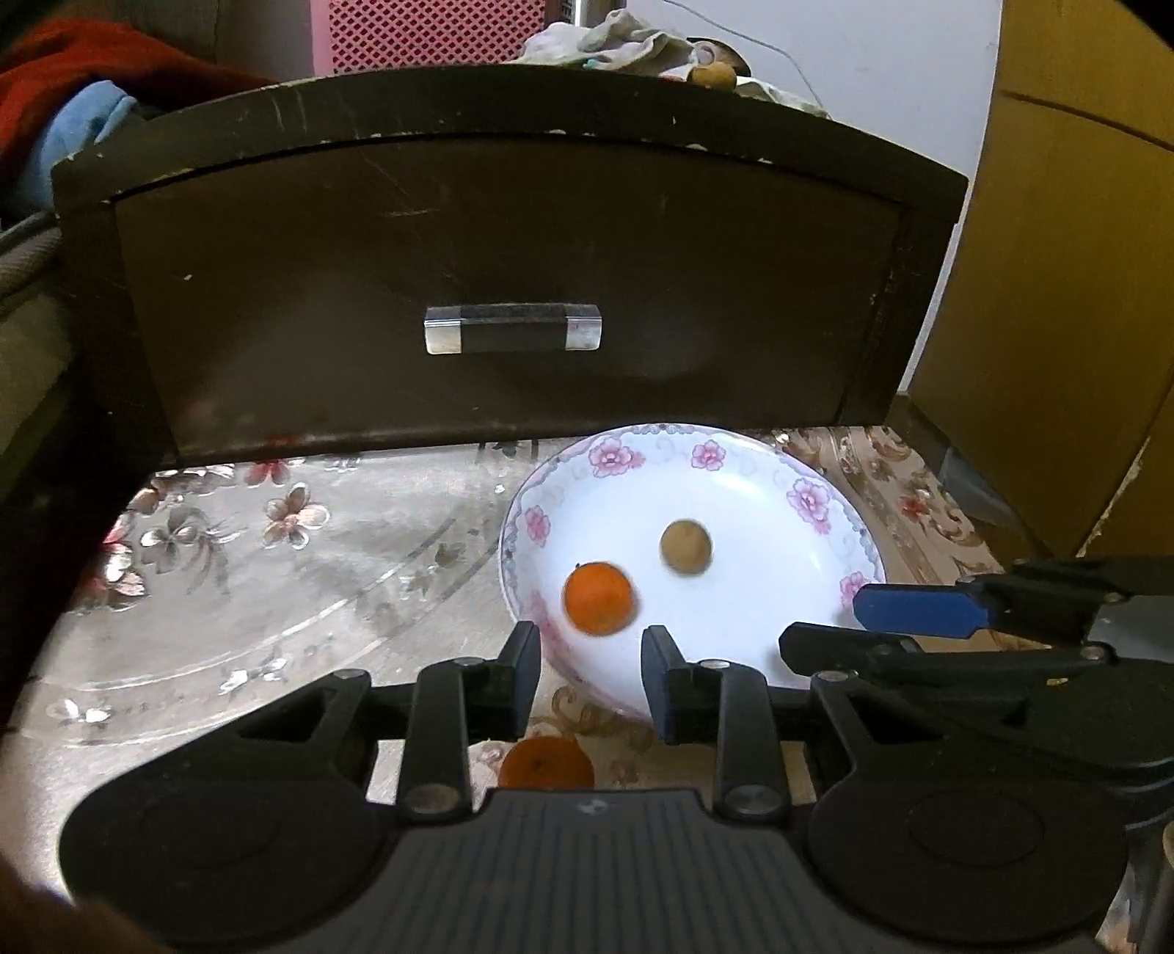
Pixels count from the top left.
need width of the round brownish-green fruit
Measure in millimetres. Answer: 26
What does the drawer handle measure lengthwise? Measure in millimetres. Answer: 90
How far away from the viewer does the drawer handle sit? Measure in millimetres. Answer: 262
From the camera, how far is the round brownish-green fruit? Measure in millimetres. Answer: 258
